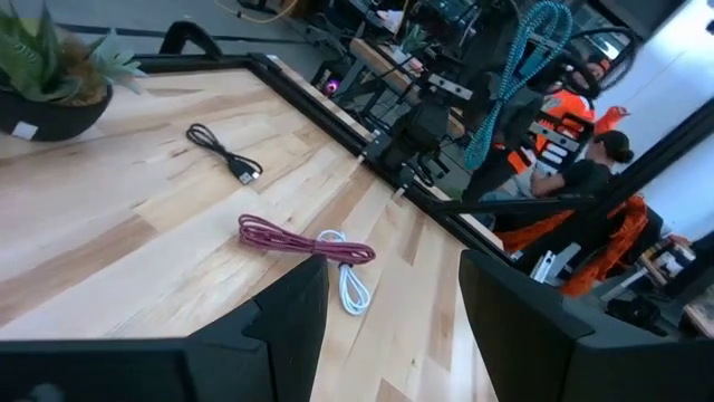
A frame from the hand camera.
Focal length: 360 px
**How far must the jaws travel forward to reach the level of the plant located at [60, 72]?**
roughly 0.216 meters

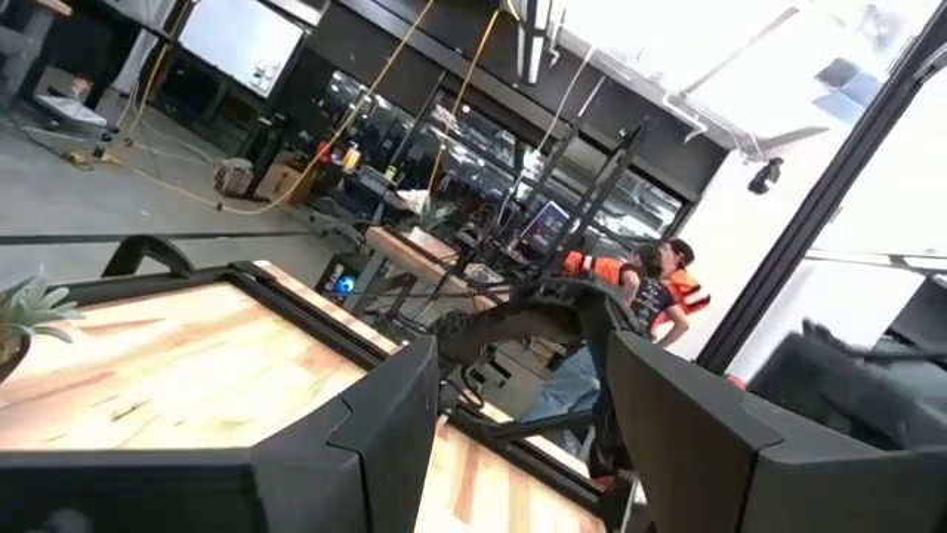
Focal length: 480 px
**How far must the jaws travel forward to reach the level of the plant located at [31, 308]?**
roughly 0.203 meters

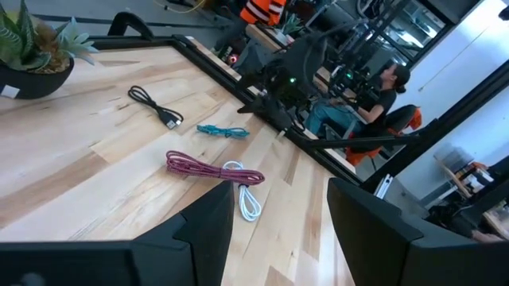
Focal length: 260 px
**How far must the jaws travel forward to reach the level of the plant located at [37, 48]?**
roughly 0.215 meters

